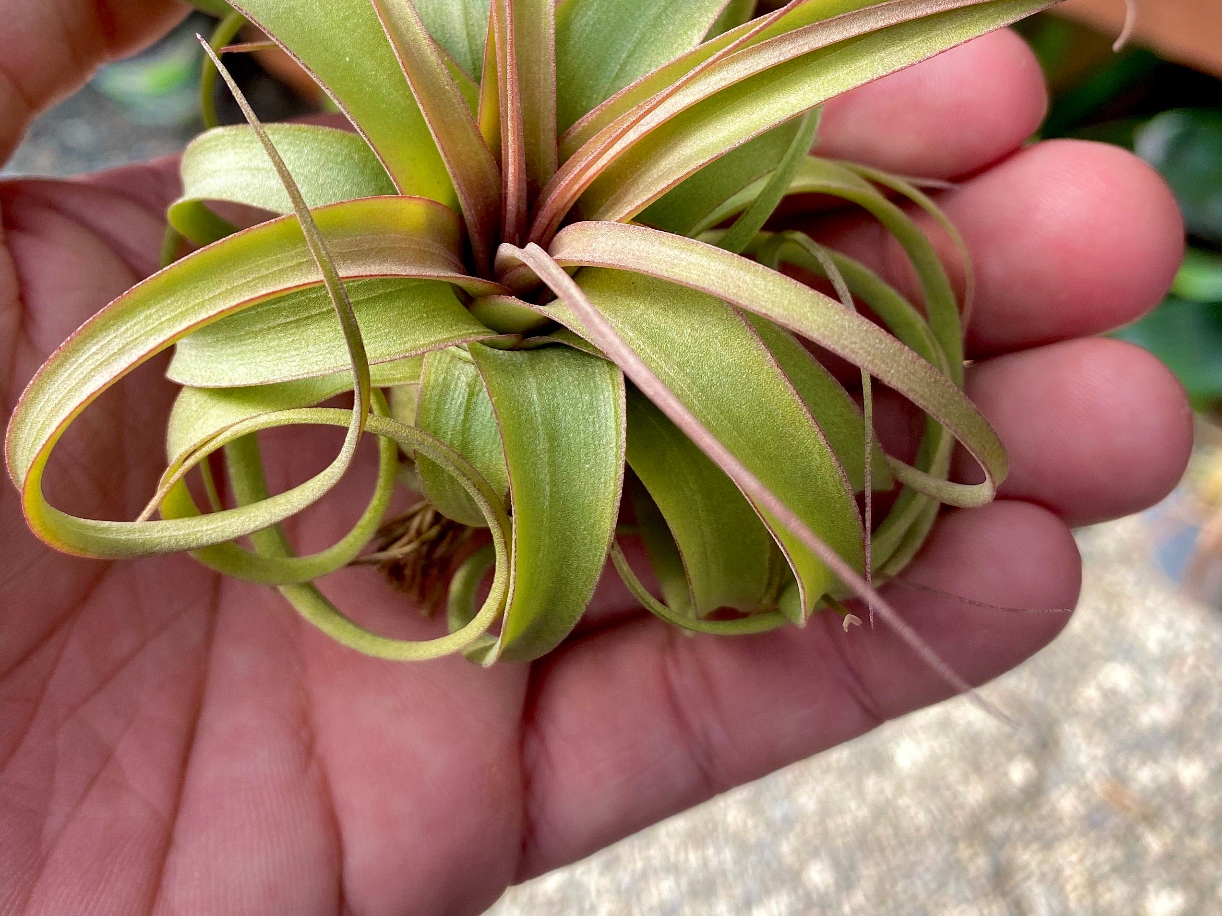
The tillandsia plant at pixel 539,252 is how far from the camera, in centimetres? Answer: 17.1cm or so.
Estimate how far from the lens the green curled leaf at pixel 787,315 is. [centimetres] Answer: About 16.7cm.
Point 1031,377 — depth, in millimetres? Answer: Close to 222mm.
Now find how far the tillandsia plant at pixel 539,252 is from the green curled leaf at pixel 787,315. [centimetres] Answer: I get 2.3cm.
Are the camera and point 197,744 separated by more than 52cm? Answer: No
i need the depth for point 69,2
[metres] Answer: Depth: 0.225m.
